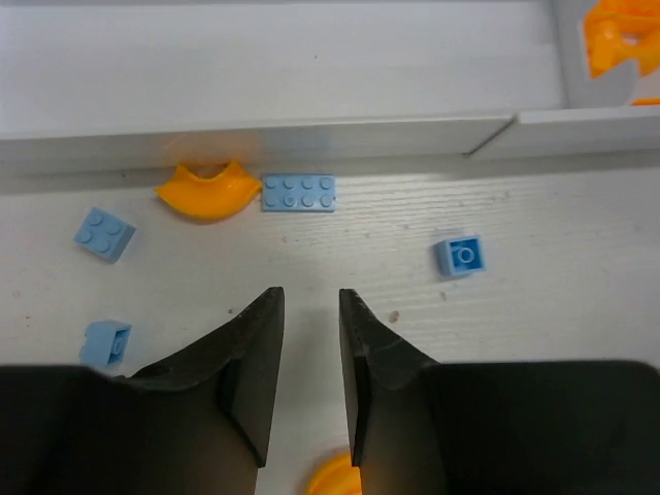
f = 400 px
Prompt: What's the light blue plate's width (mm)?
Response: 17 millimeters

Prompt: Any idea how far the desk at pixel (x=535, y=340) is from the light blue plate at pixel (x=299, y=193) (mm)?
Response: 127 millimeters

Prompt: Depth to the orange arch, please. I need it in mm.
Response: 168 millimeters

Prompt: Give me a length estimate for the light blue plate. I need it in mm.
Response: 32 millimeters

